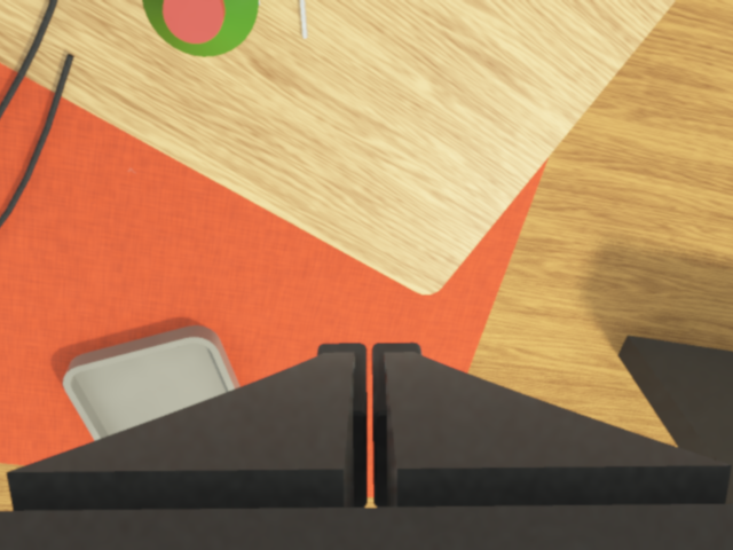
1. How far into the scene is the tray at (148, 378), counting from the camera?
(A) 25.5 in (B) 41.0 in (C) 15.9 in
(A)
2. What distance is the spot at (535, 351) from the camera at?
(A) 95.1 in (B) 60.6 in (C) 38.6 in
(B)
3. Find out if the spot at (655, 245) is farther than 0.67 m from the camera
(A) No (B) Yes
(B)
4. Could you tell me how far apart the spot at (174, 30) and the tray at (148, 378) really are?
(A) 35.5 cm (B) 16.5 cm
(A)
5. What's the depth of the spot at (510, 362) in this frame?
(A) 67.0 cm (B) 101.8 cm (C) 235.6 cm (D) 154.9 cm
(D)
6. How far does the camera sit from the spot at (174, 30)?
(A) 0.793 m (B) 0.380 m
(B)
